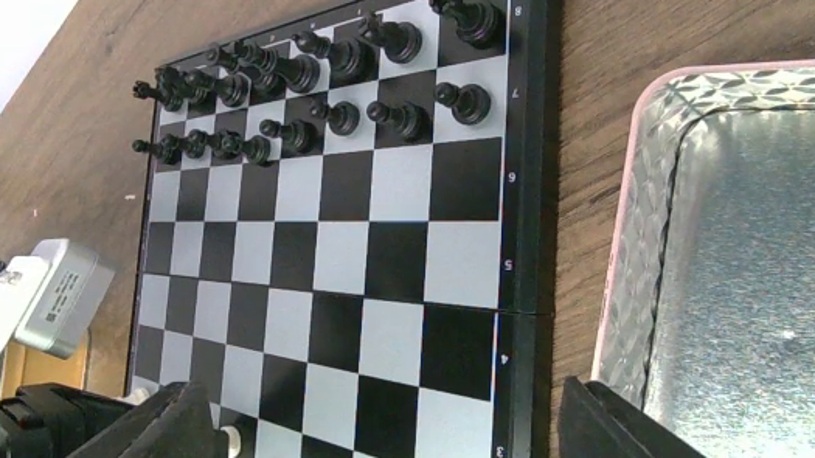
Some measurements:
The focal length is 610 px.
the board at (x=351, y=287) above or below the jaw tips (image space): above
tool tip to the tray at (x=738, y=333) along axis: 2.9 in
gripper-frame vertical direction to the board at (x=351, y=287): down
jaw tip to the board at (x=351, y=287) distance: 6.7 in
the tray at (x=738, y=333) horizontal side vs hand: right
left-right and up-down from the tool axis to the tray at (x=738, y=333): right by 4.2 in, down by 1.5 in
